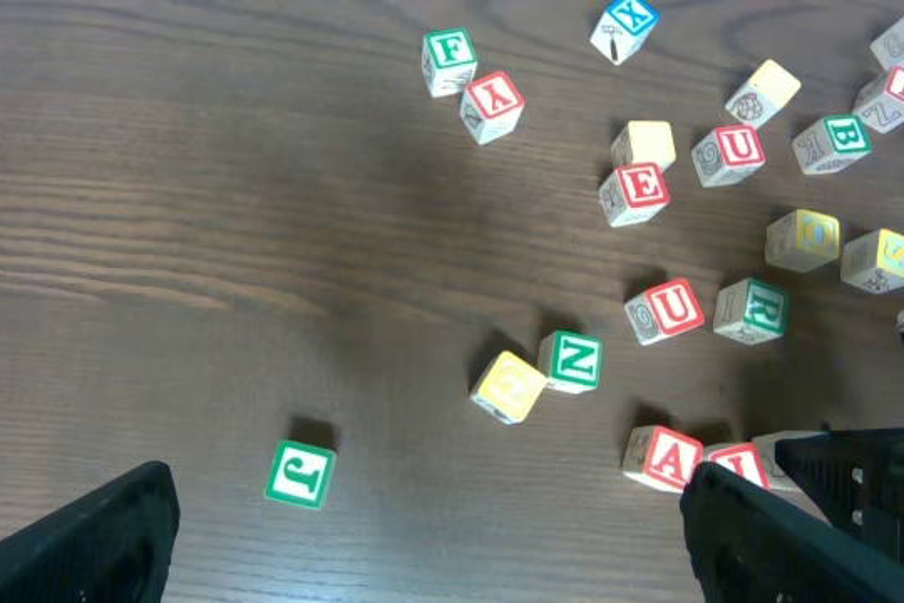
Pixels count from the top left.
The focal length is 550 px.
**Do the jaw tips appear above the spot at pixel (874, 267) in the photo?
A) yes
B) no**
B

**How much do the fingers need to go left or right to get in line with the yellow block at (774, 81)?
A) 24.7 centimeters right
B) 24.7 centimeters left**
A

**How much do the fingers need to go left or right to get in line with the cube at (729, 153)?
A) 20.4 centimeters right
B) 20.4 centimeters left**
A

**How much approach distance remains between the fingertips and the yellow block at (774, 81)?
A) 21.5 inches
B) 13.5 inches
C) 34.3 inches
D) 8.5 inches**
B

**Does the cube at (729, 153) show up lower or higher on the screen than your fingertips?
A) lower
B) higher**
B

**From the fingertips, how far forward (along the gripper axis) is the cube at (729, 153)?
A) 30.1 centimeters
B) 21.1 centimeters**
A

